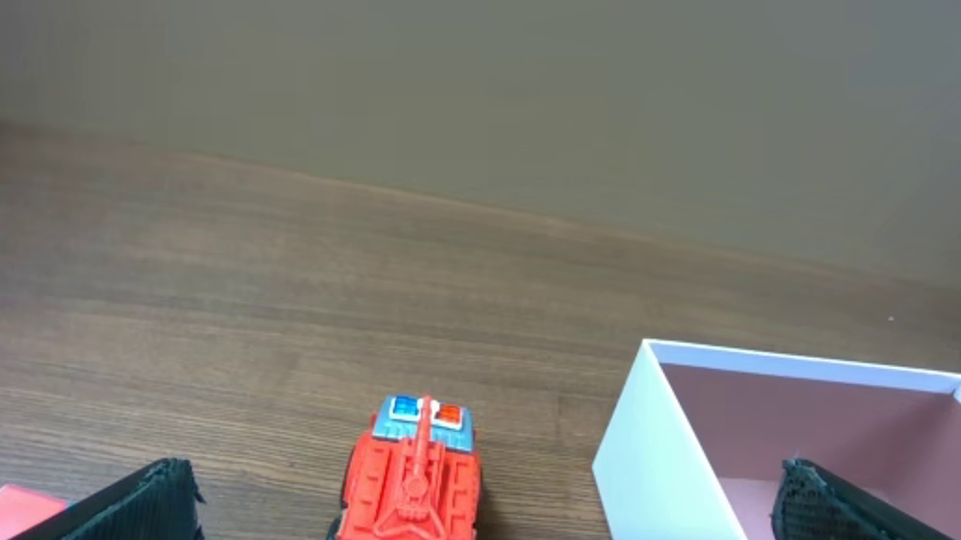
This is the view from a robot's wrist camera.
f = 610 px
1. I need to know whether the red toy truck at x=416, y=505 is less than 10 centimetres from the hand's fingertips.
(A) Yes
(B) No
(B) No
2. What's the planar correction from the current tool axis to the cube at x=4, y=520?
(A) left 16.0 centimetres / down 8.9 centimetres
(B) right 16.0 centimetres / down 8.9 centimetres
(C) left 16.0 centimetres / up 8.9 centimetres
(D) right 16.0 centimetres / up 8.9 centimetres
(A) left 16.0 centimetres / down 8.9 centimetres
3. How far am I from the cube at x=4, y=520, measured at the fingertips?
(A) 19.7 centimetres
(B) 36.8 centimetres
(A) 19.7 centimetres
